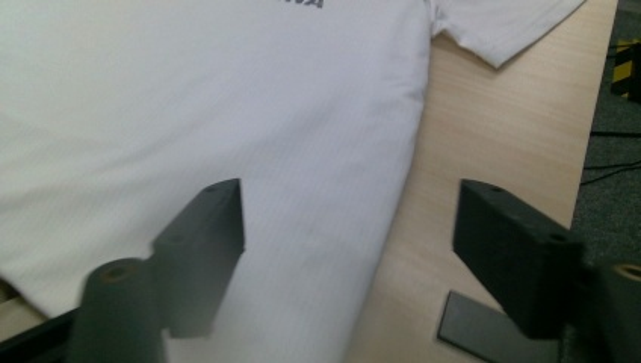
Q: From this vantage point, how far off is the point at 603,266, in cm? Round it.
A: 7 centimeters
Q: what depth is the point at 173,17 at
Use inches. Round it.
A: 10 inches
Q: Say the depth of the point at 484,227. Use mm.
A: 86 millimeters
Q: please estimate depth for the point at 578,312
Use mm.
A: 67 millimeters
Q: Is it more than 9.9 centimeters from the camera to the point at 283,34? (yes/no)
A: yes
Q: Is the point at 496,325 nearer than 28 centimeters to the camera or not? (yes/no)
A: yes
